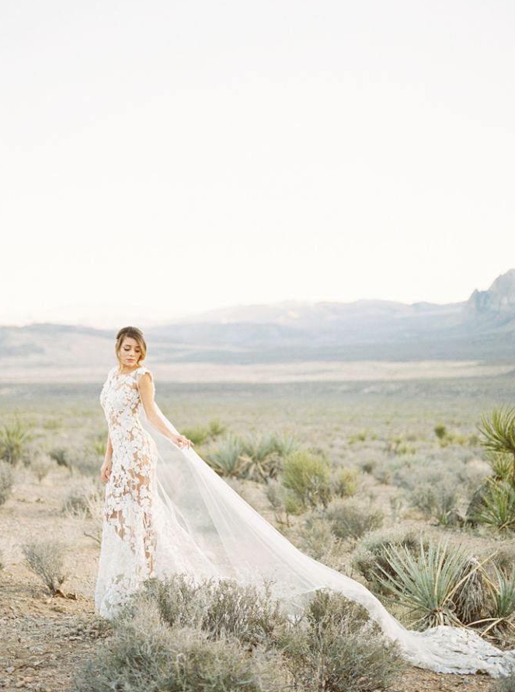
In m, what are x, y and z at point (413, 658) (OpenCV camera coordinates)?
(0.99, 1.99, 4.60)

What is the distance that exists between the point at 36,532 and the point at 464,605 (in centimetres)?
533

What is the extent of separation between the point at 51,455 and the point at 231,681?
13.6m

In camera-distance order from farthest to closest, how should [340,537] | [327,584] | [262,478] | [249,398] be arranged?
[249,398], [262,478], [340,537], [327,584]

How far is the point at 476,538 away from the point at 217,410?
3774 centimetres

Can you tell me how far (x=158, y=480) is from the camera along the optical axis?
5544 mm

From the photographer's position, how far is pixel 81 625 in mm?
5053

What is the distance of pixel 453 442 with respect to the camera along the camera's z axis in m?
22.6

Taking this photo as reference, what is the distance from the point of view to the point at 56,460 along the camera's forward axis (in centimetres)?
1626

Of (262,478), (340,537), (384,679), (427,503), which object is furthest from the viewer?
(262,478)

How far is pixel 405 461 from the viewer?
54.2ft

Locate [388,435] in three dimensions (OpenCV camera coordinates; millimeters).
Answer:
(4745, 3228, 26166)

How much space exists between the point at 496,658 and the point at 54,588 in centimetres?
351

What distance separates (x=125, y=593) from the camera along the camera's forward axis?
4987 mm

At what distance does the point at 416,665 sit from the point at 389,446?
1719 centimetres

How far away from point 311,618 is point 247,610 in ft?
1.61

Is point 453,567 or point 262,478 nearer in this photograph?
point 453,567

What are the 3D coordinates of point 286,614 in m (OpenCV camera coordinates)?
(0.18, 1.72, 4.62)

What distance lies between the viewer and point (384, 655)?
415 cm

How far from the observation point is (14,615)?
5.35 metres

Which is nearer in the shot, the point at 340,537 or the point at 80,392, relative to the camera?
the point at 340,537

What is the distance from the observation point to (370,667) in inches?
160

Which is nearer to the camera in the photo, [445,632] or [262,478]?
[445,632]
